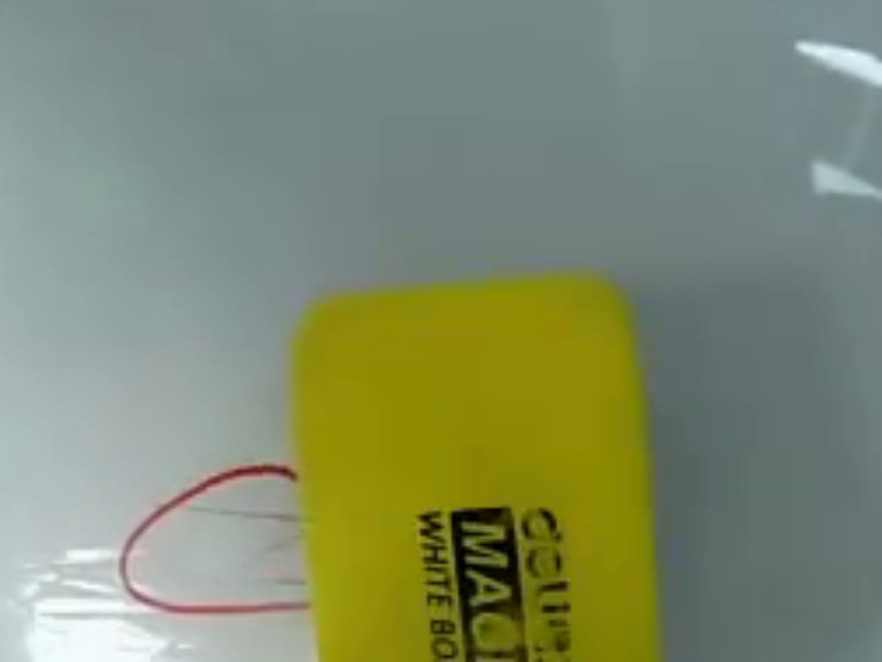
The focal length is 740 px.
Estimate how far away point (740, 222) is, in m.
0.138
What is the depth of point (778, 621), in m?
0.133
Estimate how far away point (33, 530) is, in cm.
12.7
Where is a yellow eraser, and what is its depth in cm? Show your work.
Location: (467, 415)
Endpoints: (318, 646), (657, 622)
Apparent span = sqrt((657 - 318)^2 + (646 - 622)^2) = 340 px
True span ≈ 4.6 cm
Depth = focal length * true span / apparent span = 740 * 4.6 / 340 = 10.0 cm
